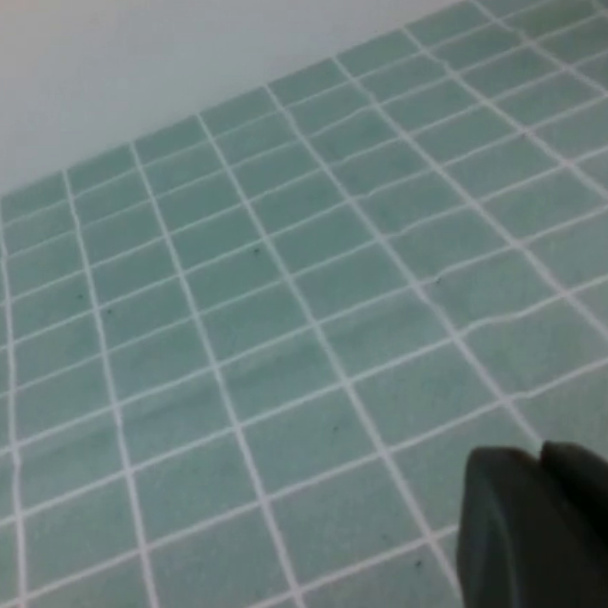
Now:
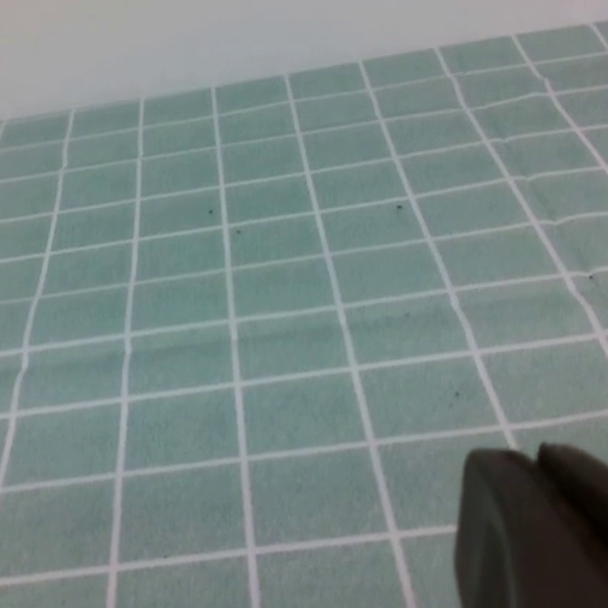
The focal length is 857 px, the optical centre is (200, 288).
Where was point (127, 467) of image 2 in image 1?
[30, 587]
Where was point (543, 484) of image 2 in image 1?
on the gripper
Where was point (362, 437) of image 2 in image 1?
[254, 496]
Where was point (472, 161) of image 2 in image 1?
[316, 189]
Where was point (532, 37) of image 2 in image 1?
[350, 53]
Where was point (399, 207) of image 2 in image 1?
[256, 250]
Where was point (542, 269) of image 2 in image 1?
[393, 283]
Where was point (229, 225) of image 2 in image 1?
[100, 307]
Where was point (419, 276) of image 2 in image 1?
[283, 316]
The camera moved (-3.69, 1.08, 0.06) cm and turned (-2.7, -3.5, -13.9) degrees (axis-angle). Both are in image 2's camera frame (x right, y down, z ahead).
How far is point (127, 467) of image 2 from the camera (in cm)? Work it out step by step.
In image 1: (30, 587)
Lens distortion: small
With the camera's turn undone = (30, 587) rotated by (2.7, 3.5, 13.9) degrees = (25, 498)
Shift in x = 25 − 127 = -102 px
Pixels from centre = 25 − 200 = -175 px
Depth = (focal length × move right − pixels from centre × move ahead) / shift = (857 × (-3.69) − (-175) × 0.06) / (-102) = (-3162.33 − (-10.5)) / (-102) = -3151.83 / (-102) = 30.9 cm
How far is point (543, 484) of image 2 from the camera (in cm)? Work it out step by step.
In image 1: it moves with the camera, so can't triangulate
Depth ≈ 10.0 cm
